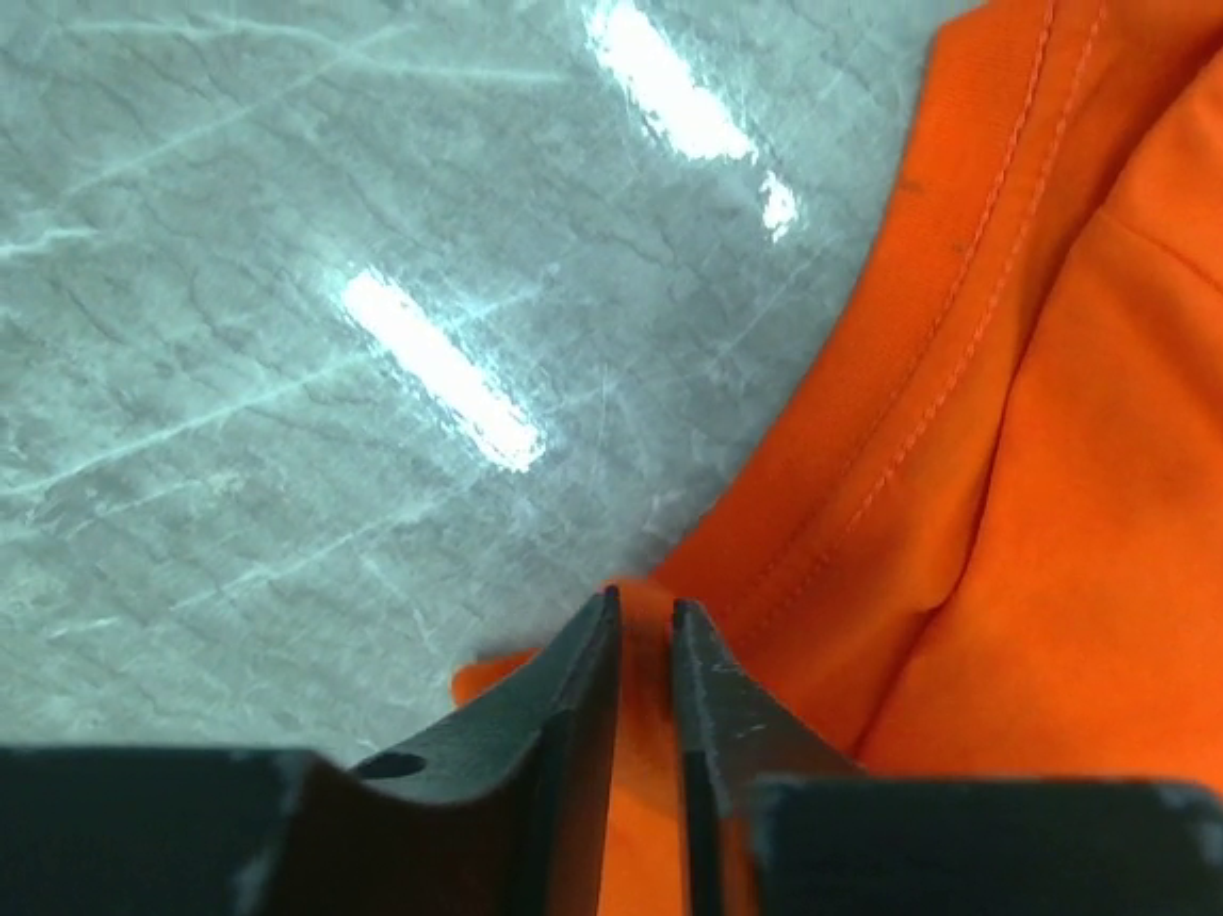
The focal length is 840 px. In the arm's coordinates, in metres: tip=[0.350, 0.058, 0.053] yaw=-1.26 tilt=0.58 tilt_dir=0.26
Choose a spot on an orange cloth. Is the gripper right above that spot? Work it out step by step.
Orange cloth: pixel (1045, 527)
Going straight down, the gripper lands at: (648, 538)
Error right in the picture ≈ 0.087 m
Error up in the picture ≈ 0.007 m
Picture right, in the arm's axes = (cos(yaw), sin(yaw)) = (cos(-1.26), sin(-1.26)) = (0.306, -0.952)
Picture up, in the arm's axes = (-sin(yaw), cos(yaw)) = (0.952, 0.306)
Move = error right × picture right + error up × picture up = 0.087 × (0.306, -0.952) + 0.007 × (0.952, 0.306) = (0.033, -0.081) m
Goal = tip + move = (0.350, 0.058) + (0.033, -0.081) = (0.383, -0.023) m
Length of the move = √(0.033² + (-0.081)²) = 0.087 m
Lined up (within 0.02 m)? 0.087 ≥ 0.02, so no
